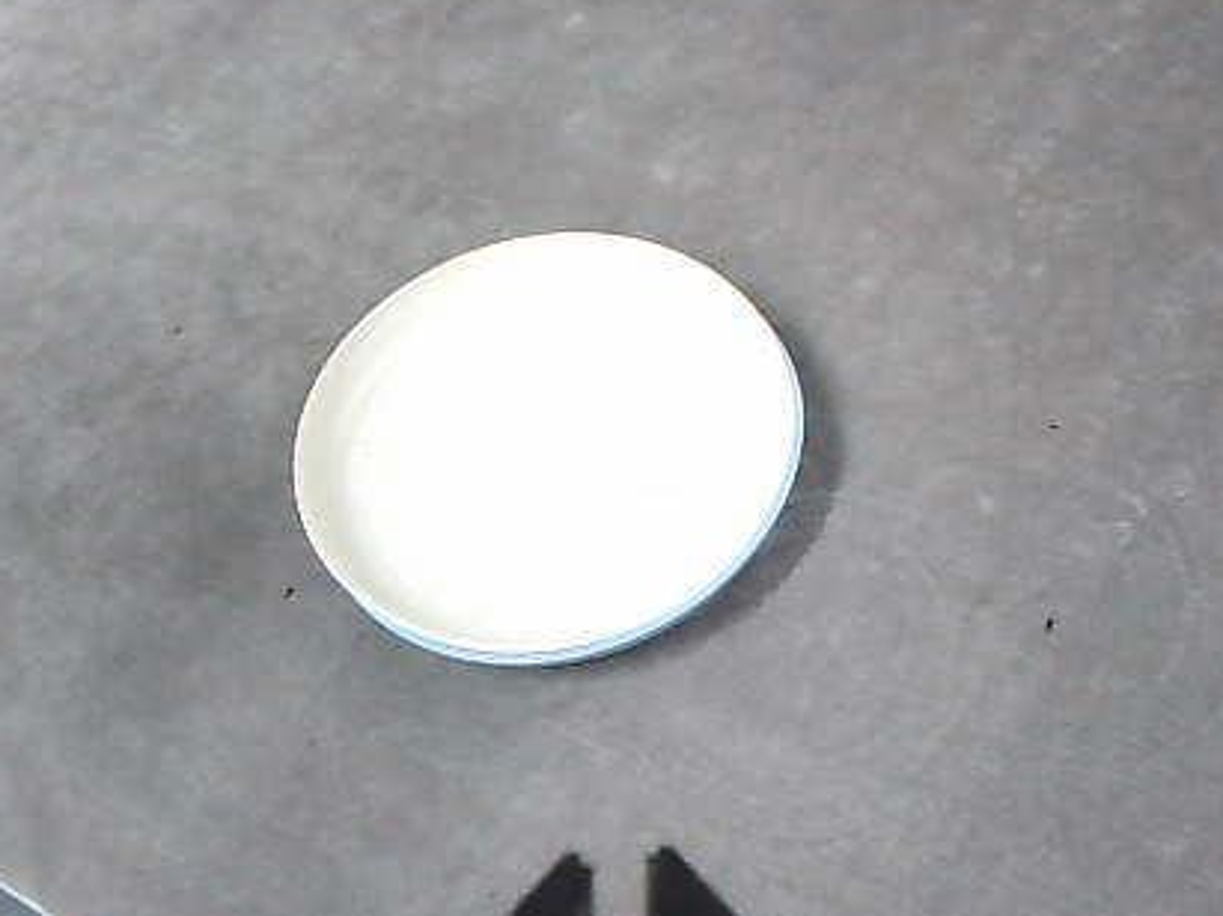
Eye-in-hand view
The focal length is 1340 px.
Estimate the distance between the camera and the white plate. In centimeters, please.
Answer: 54.4 centimeters
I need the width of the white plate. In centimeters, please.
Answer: 19.7 centimeters
